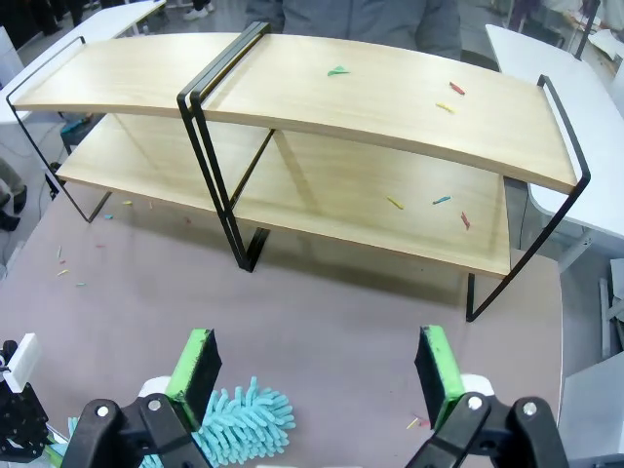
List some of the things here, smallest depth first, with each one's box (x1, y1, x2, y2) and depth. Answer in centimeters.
wooden shelf: [16, 33, 576, 193], 33.5 cm
blue duster: [140, 376, 295, 468], 42.9 cm
wooden shelf: [58, 114, 510, 277], 49.3 cm
white table: [487, 25, 624, 358], 91.4 cm
white table: [0, 0, 166, 125], 147.1 cm

